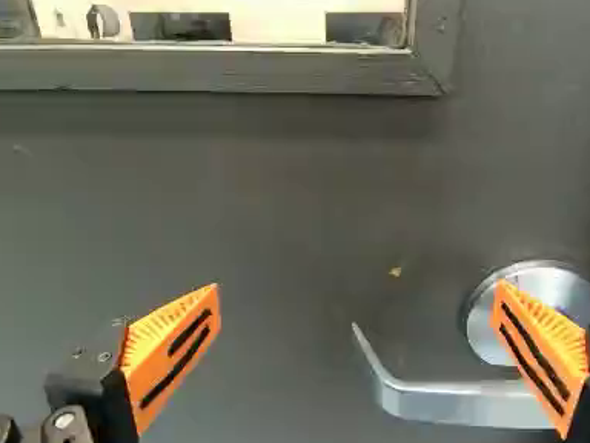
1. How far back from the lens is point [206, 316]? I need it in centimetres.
Estimated at 18.4 cm.
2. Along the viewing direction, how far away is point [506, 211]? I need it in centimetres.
About 21.1 cm.
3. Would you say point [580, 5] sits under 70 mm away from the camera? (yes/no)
no
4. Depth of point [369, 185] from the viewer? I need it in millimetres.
The camera is 222 mm from point [369, 185].
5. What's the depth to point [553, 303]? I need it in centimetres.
Close to 21.3 cm.
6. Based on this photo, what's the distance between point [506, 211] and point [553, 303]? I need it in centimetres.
Estimated: 6.8 cm.
